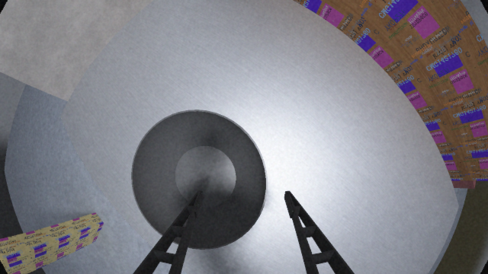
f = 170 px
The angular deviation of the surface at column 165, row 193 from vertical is 36 degrees.
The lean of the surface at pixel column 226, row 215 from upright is 36 degrees.
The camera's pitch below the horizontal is 83 degrees.
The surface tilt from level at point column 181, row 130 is 60 degrees.
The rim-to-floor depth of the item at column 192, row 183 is 6.1 cm.
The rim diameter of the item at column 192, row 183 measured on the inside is 15.2 cm.
